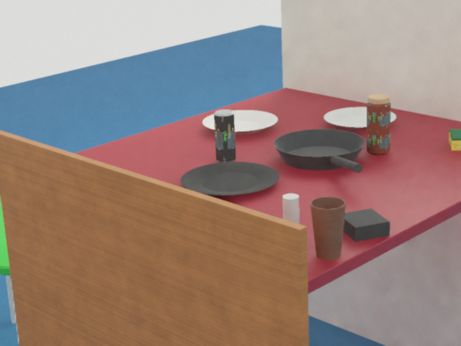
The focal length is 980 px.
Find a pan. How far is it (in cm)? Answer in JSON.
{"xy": [320, 148], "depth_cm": 264.1}
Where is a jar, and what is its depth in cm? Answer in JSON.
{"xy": [378, 124], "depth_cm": 254.1}
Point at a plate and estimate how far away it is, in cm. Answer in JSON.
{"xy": [246, 121], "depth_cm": 291.3}
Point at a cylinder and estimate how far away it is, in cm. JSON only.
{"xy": [291, 207], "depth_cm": 210.2}
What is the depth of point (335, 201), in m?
1.978
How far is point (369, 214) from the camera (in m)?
2.099
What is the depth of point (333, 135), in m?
2.653
